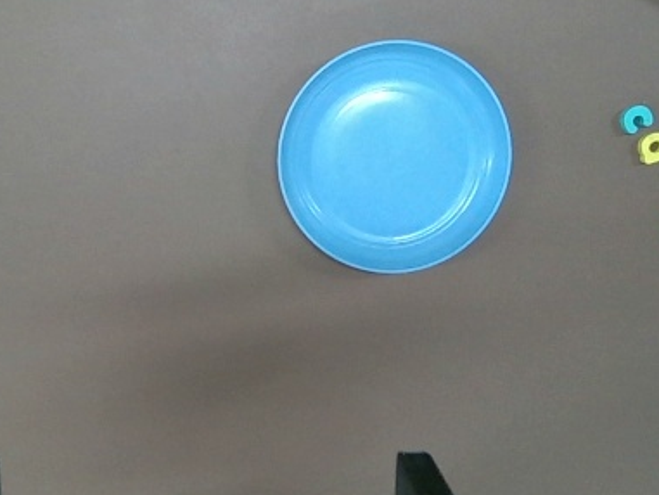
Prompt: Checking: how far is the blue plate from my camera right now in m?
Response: About 0.583 m.

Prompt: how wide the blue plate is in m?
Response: About 0.196 m.

